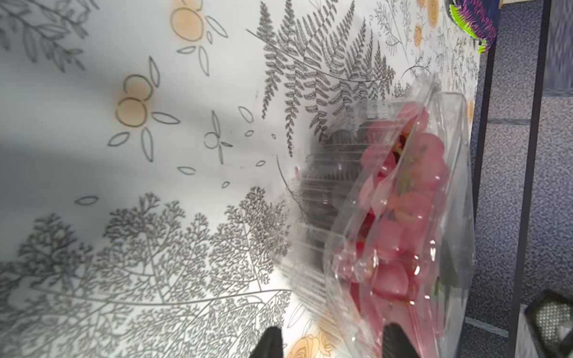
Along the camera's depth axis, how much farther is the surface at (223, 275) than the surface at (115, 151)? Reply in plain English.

The gap is 4.0 cm.

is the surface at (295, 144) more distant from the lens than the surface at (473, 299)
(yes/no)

no

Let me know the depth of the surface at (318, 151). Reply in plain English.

Close to 19.2 cm.

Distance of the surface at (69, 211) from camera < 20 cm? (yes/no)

yes

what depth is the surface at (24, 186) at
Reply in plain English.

9.6 cm.

